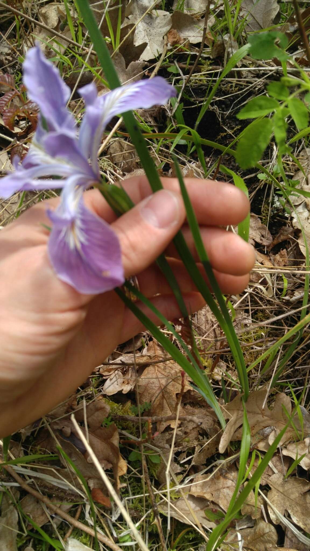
depth to the drooping purple petal at (x=83, y=245):
19.4 centimetres.
farther object (pixel (x=96, y=328) | the grass blade at (x=215, y=286)):
Pixel (x=96, y=328).
pixel (x=45, y=328) camera range:
21.5 centimetres.
the dry oak leaf at (x=161, y=387) distance to camera:
33.8 centimetres.
pixel (x=146, y=43) camera distance:
43.3 centimetres.
range to pixel (x=92, y=267):
19.1 centimetres.
measured distance the drooping purple petal at (x=83, y=245) to the dry oak leaf at (x=161, y=387):
17.7 centimetres.
